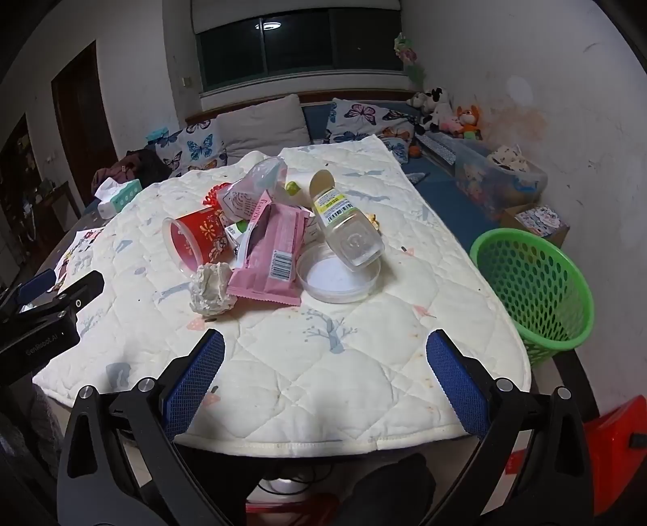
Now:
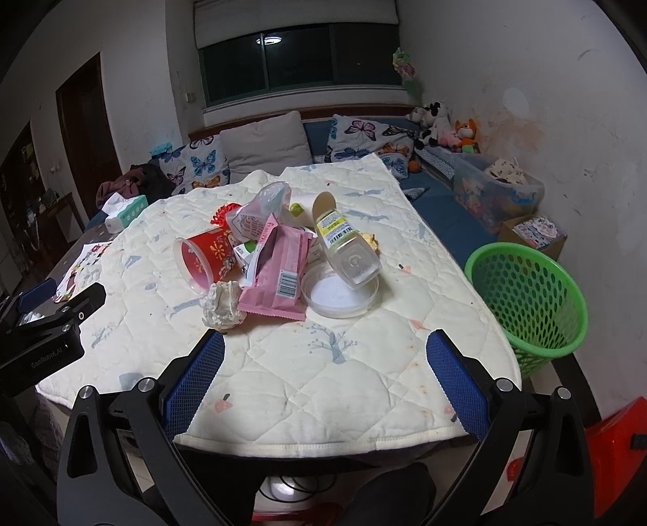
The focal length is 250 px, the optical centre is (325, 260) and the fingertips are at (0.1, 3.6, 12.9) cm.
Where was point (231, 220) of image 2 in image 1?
[222, 198]
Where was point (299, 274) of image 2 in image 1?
[294, 255]
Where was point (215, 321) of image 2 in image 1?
[203, 306]
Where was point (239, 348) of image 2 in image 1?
[229, 335]
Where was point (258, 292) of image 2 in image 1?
[249, 274]
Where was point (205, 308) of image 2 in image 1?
[192, 292]
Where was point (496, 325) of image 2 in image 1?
[504, 313]
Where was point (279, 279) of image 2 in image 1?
[272, 260]
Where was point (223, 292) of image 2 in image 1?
[211, 274]
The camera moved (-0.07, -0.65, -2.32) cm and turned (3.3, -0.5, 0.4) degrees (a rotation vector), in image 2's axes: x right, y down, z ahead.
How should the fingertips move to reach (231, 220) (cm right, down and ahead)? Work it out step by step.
Match in image 1: (222, 198)
Lens distortion: small
With the camera's turn undone = (222, 198) rotated by (-3.3, 0.5, -0.4) degrees = (225, 214)
Parallax in x = 225 - 231 = -6 px, too small to triangulate
Depth by eye ~ 30.9 cm
Right of the camera ~ -12.4 cm
Down from the camera ~ -5.3 cm
Offset = (right, down, depth) - fingertips = (-12.4, -5.3, 30.9) - (0.1, 3.6, 12.9) = (-12.5, -8.9, 18.0) cm
Between the fingers? no
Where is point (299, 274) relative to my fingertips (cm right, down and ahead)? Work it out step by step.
Match in image 1: (294, 255)
Lens distortion: small
With the camera's turn undone = (294, 255) rotated by (-3.3, 0.5, -0.4) degrees = (296, 270)
Parallax in y = 270 - 274 = -4 px, too small to triangulate
Depth by eye ~ 29.5 cm
Right of the camera = (x - centre x) * depth / focal length = (299 - 325) * 29.5 / 250 = -3.1 cm
Down from the camera = (y - centre y) * depth / focal length = (274 - 260) * 29.5 / 250 = 1.7 cm
Offset = (right, down, depth) - fingertips = (-3.1, 1.7, 29.5) - (0.1, 3.6, 12.9) = (-3.2, -1.9, 16.6) cm
Between the fingers? no
